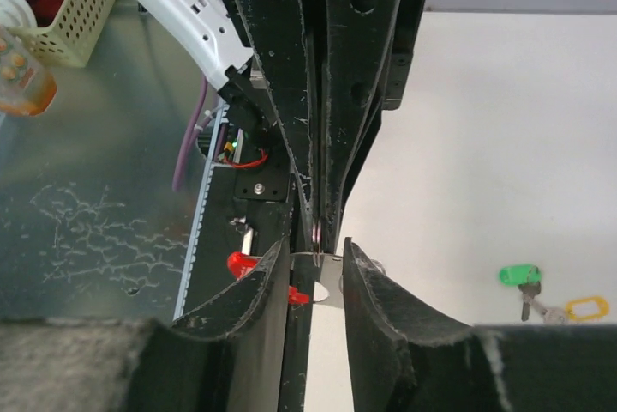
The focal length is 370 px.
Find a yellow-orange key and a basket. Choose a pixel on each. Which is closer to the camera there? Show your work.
Yellow-orange key: at (579, 312), depth ≈ 41.8 cm
Basket: at (60, 43), depth ≈ 53.3 cm
Compare the depths: 41.8 < 53.3
Answer: yellow-orange key
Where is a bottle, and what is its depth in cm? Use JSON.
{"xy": [4, 77], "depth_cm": 48.4}
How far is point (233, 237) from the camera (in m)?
0.470
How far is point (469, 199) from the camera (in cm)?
47.5
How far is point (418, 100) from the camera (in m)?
0.535
